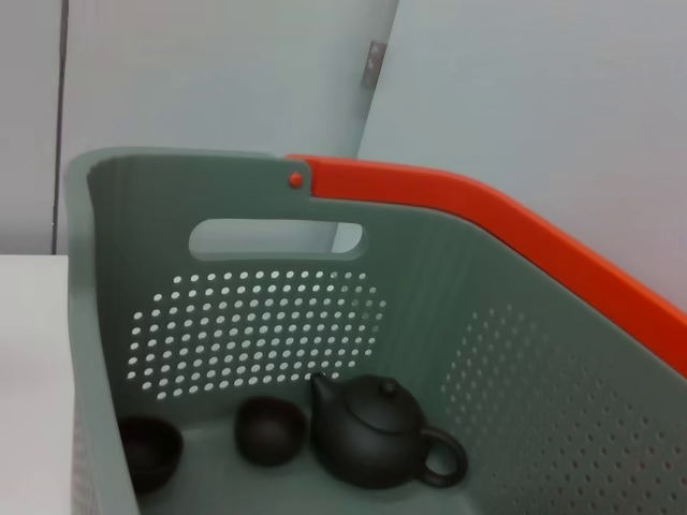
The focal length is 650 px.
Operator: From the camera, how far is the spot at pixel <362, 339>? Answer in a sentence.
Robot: The spot at pixel <362, 339> sits about 18 inches away.
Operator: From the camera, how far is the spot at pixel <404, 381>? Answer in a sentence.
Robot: The spot at pixel <404, 381> sits about 18 inches away.
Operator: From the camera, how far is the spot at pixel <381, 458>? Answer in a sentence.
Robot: The spot at pixel <381, 458> sits about 16 inches away.
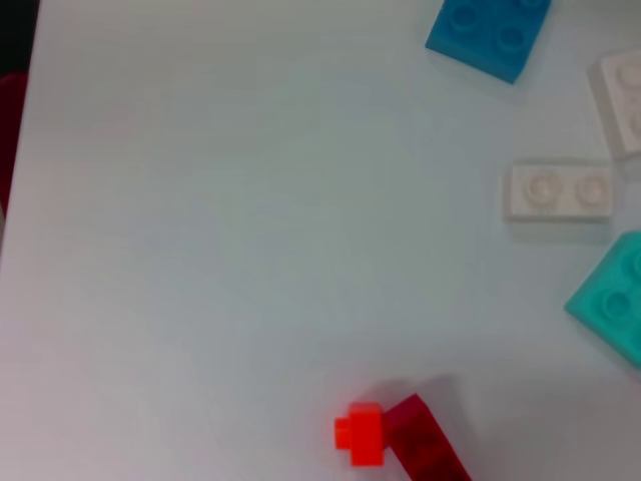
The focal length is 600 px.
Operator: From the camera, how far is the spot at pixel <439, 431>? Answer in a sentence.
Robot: The spot at pixel <439, 431> sits about 7 inches away.
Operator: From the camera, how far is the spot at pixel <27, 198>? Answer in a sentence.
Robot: The spot at pixel <27, 198> sits about 8 inches away.
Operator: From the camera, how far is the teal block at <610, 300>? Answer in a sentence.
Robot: The teal block at <610, 300> sits about 7 inches away.
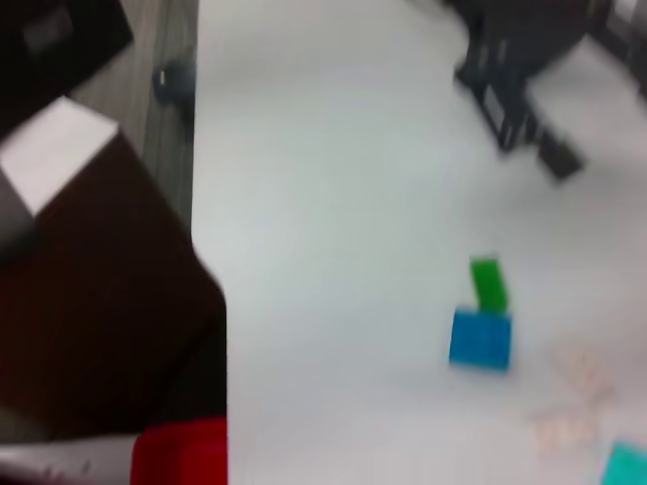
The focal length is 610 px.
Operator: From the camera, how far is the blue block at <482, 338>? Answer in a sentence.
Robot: The blue block at <482, 338> sits about 13 inches away.
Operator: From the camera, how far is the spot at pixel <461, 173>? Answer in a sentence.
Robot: The spot at pixel <461, 173> sits about 16 inches away.
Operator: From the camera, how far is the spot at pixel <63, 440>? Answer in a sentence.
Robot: The spot at pixel <63, 440> sits about 35 inches away.
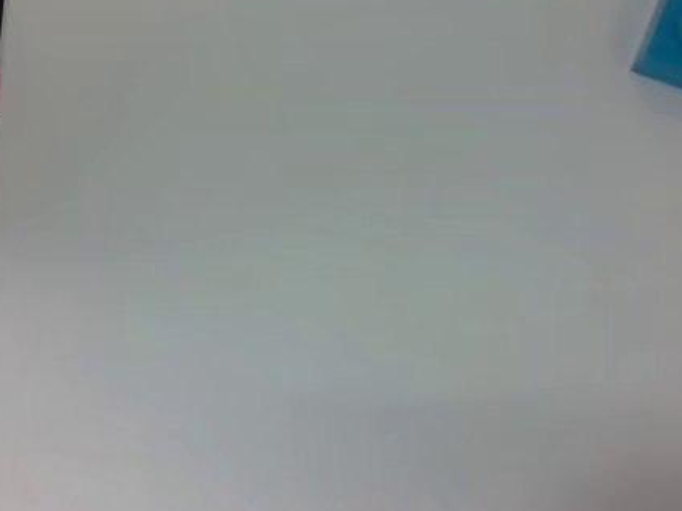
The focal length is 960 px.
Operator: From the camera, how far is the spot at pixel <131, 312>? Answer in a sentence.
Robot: The spot at pixel <131, 312> sits about 7 inches away.
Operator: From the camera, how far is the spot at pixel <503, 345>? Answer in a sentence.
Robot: The spot at pixel <503, 345> sits about 7 inches away.
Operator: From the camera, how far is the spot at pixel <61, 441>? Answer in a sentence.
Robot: The spot at pixel <61, 441> sits about 7 inches away.
